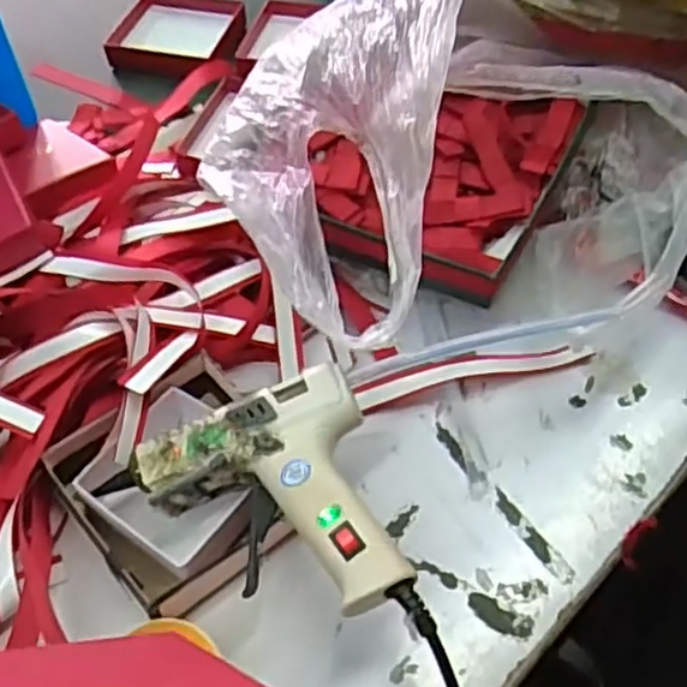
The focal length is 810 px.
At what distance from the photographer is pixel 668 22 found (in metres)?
0.504

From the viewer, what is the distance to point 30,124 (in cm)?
57.1

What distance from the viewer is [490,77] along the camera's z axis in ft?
1.422

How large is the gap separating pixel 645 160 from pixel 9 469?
41.0cm

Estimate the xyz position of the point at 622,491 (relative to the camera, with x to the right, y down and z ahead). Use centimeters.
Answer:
(14.9, 7.9, 43.2)

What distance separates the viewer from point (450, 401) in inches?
18.28

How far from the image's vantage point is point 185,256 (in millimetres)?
482

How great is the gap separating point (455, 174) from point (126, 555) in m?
0.298

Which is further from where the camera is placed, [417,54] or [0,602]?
[417,54]

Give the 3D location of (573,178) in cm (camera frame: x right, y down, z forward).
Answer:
(14.8, -10.6, 52.6)

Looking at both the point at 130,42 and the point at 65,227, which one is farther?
the point at 130,42

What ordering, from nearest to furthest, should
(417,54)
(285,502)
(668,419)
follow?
(285,502)
(417,54)
(668,419)

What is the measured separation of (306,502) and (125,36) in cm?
48.4

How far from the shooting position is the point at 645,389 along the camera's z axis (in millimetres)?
471

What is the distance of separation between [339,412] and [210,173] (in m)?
0.167

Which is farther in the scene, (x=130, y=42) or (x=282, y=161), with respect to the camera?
(x=130, y=42)

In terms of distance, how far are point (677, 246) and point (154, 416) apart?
28.9 cm

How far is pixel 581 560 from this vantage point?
0.408 metres

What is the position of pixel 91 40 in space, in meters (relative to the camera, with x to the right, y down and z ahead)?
(-0.218, -0.263, 0.708)

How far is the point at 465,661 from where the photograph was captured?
37.8 cm

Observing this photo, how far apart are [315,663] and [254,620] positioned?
0.036 metres

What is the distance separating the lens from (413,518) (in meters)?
0.423

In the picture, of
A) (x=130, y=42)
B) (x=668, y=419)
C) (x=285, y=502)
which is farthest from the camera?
(x=130, y=42)
